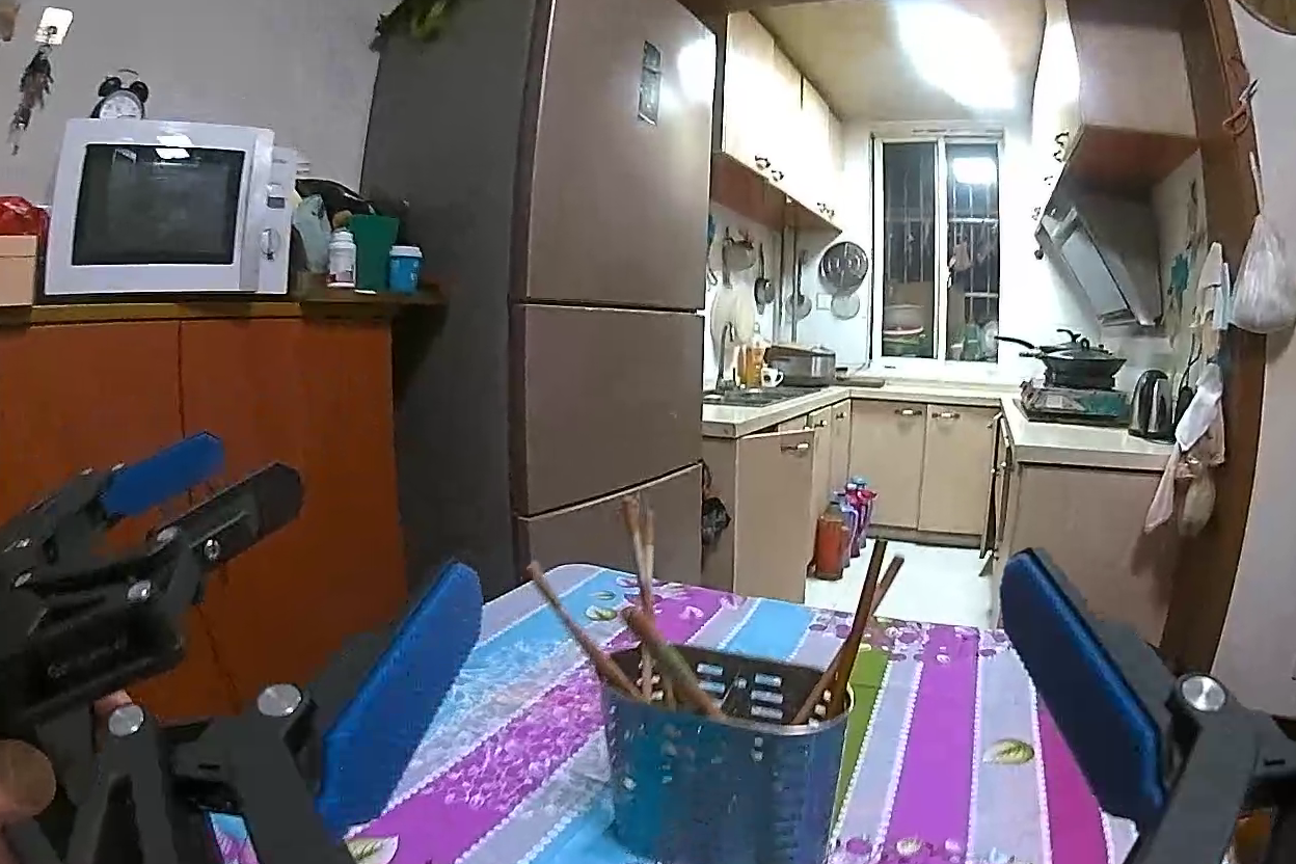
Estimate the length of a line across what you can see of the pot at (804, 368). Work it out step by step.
Actual size ≈ 34.4 cm
Opposite edges: (766, 363), (834, 367)
Apparent size = √((834 − 766)² + (367 − 363)²) = 68 px
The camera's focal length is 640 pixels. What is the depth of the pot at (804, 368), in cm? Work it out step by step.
Distance = focal length × actual size / apparent size = 640 × 34.4 / 68 = 323.8 cm
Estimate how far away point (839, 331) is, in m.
3.624
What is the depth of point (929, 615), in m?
2.283
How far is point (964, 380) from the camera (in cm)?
344.4
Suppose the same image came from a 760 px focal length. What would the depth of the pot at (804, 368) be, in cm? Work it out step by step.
Distance = focal length × actual size / apparent size = 760 × 34.4 / 68 = 384.5 cm
